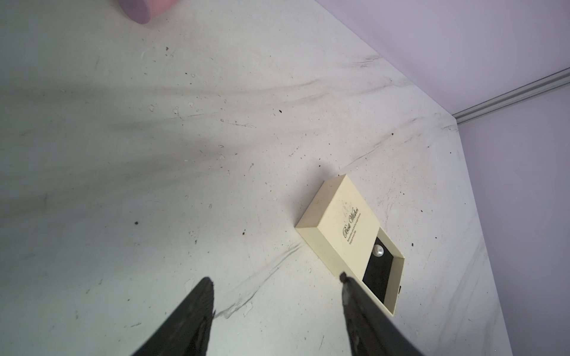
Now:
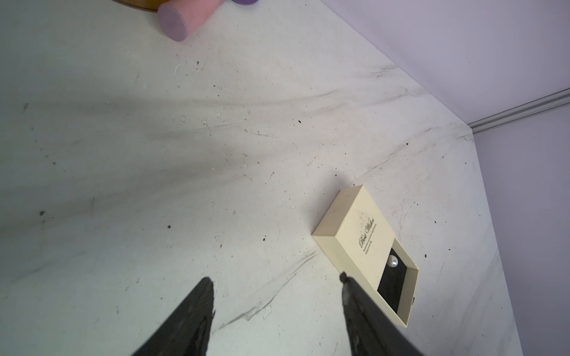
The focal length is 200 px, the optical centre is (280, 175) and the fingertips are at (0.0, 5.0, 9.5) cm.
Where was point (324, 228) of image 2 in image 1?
[306, 220]
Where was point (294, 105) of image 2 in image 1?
[274, 95]
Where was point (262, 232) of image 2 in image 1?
[242, 226]
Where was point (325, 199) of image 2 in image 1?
[309, 190]
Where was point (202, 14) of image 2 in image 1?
out of view
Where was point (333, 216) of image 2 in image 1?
[316, 207]
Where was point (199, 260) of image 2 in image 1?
[171, 257]
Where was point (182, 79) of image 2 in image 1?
[150, 66]
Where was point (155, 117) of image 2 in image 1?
[118, 106]
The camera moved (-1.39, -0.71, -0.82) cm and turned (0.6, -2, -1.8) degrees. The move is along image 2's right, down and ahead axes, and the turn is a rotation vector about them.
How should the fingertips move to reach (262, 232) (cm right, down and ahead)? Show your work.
Same point in image 1: (242, 226)
Lens distortion: small
Corrected for the turn = (242, 226) rotated by (-0.6, 2, 1.8) degrees = (247, 227)
Disparity in x = 247 - 262 = -15 px
Pixels from centre = 247 - 280 = -33 px
Depth = (focal length × move right - pixels from centre × move ahead) / disparity = (200 × (-1.39) - (-33) × (-0.82)) / (-15) = (-278 - 27.06) / (-15) = -305.06 / (-15) = 20.3 cm
Right of the camera ≈ -1.8 cm
Down from the camera ≈ 5.4 cm
From the fingertips = (right, down, depth) - fingertips = (-1.8, 5.4, 20.3) - (0.0, 5.0, 9.5) = (-1.8, 0.4, 10.8) cm
Is that point where the fingertips would close? no
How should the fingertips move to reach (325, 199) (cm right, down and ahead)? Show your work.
Same point in image 1: (309, 190)
Lens distortion: small
Corrected for the turn = (309, 190) rotated by (-0.6, 2, 1.8) degrees = (316, 193)
Disparity in x = 316 - 325 = -9 px, too small to triangulate
Depth by eye ≈ 25.5 cm
Right of the camera ≈ 5.8 cm
Down from the camera ≈ 2.8 cm
From the fingertips = (right, down, depth) - fingertips = (5.8, 2.8, 25.5) - (0.0, 5.0, 9.5) = (5.8, -2.2, 16.0) cm
Is that point where the fingertips would close? no
